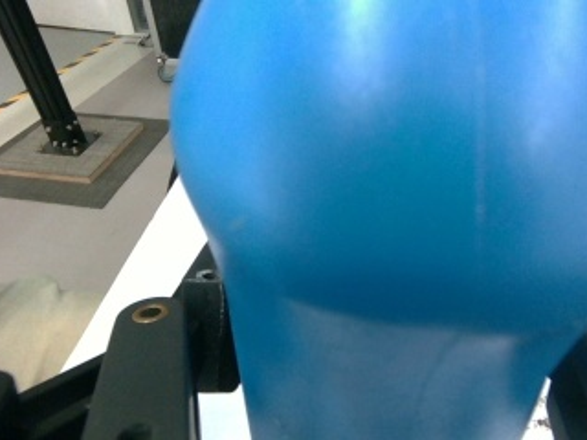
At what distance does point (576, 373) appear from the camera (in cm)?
6.3

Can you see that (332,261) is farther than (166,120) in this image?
No

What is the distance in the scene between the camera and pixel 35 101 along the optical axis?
135.7 cm

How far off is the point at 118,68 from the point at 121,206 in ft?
3.776

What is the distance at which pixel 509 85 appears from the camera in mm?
39

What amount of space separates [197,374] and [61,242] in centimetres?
127.1

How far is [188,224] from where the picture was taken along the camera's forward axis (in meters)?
0.288

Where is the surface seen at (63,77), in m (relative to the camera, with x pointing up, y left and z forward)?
(0.701, 1.131, 2.019)

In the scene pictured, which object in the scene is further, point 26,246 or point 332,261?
point 26,246

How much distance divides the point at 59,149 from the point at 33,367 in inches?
54.62

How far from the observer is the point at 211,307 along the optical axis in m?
0.084

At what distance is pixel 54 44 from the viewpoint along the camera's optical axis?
2369 millimetres

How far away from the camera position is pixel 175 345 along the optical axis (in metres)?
0.068

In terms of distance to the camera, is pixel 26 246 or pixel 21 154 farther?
pixel 21 154

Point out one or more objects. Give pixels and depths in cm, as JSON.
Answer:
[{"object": "blue bottle", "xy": [433, 165], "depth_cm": 4.0}]

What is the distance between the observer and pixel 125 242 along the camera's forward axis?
1169 mm

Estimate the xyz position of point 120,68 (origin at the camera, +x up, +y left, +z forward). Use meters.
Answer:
(0.780, 0.889, 2.096)
